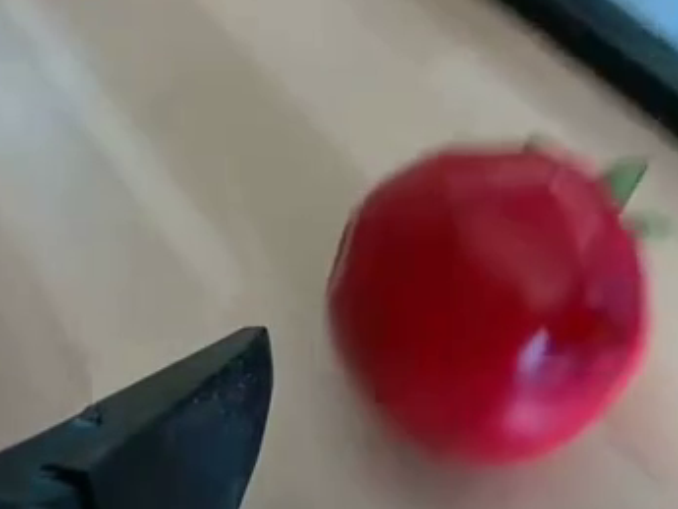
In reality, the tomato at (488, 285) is 0.062 metres wide.
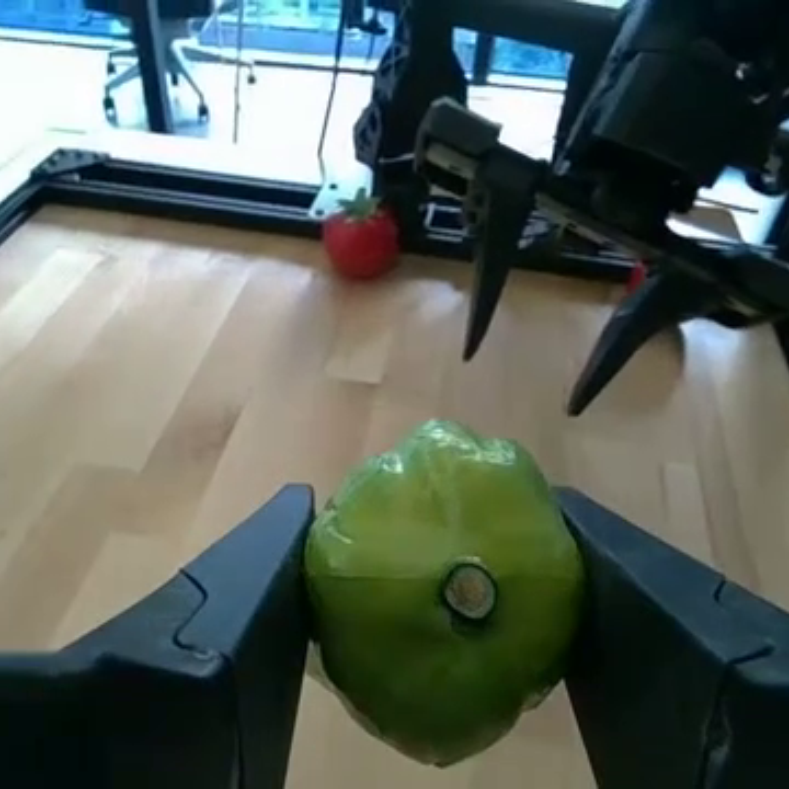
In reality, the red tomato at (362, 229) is 0.070 metres wide.
